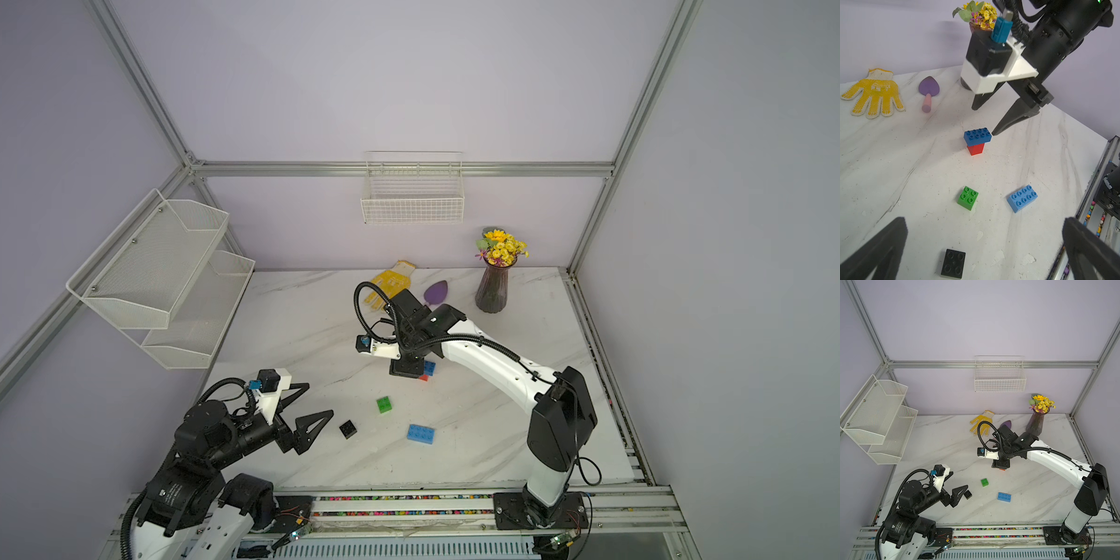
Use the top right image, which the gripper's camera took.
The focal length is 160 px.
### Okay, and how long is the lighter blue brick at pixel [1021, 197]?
0.066m.

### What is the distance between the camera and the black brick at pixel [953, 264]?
I'd estimate 0.247m.

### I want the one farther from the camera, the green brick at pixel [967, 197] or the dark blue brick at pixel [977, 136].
The dark blue brick lies farther out.

